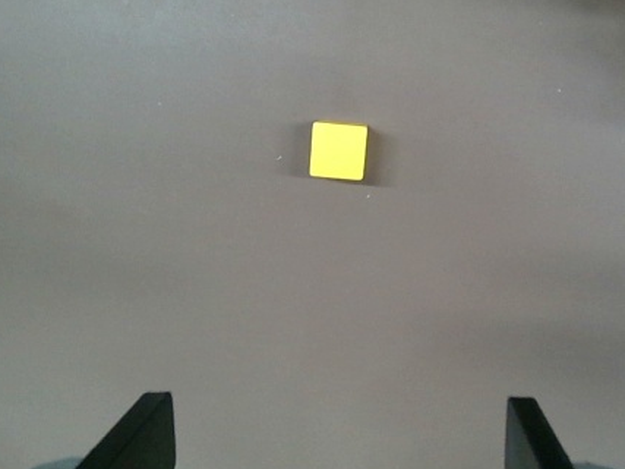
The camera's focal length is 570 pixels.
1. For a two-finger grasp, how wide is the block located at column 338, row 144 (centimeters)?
5.0cm
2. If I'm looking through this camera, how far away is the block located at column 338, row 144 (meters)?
0.524m
